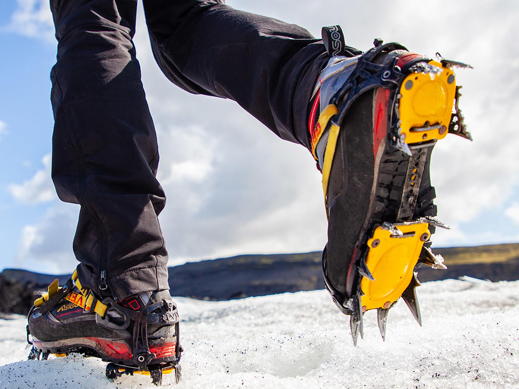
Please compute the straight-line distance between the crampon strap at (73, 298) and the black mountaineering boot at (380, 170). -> Around 42.1 cm
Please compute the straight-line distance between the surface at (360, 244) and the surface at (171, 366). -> Around 26.2 cm
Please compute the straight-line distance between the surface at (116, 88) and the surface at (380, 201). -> Around 32.6 cm
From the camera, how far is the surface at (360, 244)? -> Around 50.0 cm
